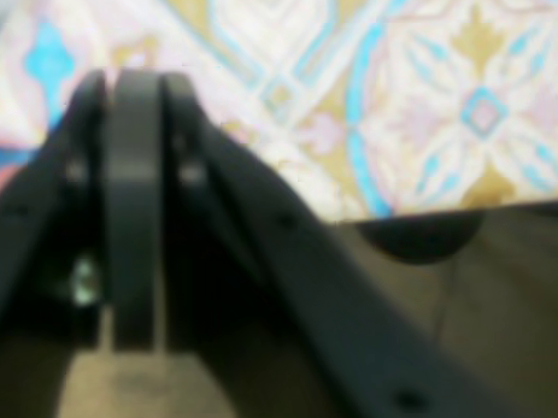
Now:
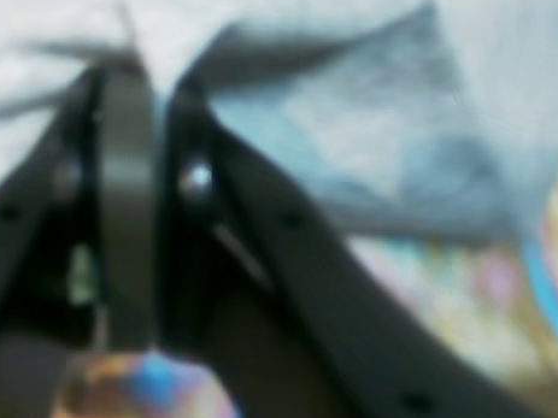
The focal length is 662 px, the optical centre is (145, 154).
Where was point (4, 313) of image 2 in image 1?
on the gripper
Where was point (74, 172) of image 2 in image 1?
on the gripper
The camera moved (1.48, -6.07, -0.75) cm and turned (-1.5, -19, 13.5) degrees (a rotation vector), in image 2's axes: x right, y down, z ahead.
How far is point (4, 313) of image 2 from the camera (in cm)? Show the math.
Match in image 1: it moves with the camera, so can't triangulate
Estimated depth ≈ 6.9 cm
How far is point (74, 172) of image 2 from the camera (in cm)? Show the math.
Match in image 1: it moves with the camera, so can't triangulate
Estimated depth ≈ 9.5 cm
